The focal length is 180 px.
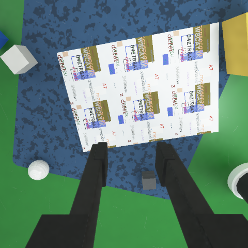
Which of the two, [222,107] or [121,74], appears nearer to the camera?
[121,74]

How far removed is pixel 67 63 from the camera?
34.3 cm

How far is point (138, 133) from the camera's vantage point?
0.391 metres

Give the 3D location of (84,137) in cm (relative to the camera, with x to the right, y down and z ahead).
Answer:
(-8.7, 2.8, 39.3)

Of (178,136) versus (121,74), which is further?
(178,136)

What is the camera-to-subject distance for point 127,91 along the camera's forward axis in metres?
0.361

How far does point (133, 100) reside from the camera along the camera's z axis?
36.7cm

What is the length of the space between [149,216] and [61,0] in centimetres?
50.6

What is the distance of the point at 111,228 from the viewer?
482 mm

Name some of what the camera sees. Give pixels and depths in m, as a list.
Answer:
- cube (18, 59): 0.307 m
- ball (38, 170): 0.376 m
- block (149, 180): 0.397 m

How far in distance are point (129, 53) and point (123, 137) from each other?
0.561 ft

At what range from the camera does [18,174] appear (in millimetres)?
425

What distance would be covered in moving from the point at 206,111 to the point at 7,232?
589mm

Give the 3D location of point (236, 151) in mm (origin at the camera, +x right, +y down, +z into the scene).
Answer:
(250, 61, 406)

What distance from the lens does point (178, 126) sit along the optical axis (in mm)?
386

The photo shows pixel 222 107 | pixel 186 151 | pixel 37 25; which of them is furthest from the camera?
pixel 186 151

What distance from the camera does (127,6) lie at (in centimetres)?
31.2

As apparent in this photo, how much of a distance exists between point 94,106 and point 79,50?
4.30 inches
